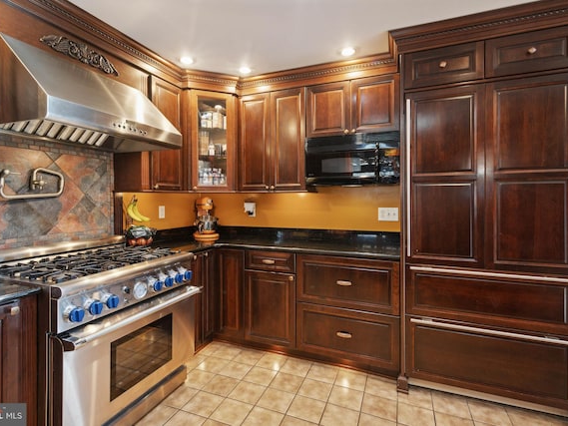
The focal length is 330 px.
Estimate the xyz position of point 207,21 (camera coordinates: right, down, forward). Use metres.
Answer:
(-0.48, -1.20, 2.04)

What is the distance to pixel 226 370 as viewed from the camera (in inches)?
96.0

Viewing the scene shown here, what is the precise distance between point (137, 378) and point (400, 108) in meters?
2.38

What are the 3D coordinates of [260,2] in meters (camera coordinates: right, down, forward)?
(-0.14, -1.19, 1.84)

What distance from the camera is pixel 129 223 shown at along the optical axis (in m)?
2.67

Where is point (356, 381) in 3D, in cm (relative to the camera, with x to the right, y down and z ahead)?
(52, 120, 234)

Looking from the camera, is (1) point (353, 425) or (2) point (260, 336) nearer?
(1) point (353, 425)

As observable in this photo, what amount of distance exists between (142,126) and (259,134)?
1.18m

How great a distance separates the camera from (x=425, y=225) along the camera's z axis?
86.4 inches

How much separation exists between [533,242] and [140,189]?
2634mm

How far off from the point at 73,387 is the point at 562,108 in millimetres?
2958

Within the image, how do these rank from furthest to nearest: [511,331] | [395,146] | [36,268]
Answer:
[395,146], [511,331], [36,268]

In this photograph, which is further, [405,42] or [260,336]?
[260,336]

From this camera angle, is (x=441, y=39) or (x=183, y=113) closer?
(x=441, y=39)

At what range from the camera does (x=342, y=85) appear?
2672 mm

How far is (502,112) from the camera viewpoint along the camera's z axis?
201cm

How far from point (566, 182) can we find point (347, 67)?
165cm

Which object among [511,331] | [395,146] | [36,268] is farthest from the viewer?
[395,146]

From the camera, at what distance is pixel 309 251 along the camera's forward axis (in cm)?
252

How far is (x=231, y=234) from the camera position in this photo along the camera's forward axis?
11.3ft

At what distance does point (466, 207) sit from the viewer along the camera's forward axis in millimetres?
2099

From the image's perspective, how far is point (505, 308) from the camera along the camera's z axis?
2026 millimetres

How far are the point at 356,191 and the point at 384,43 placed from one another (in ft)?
3.89
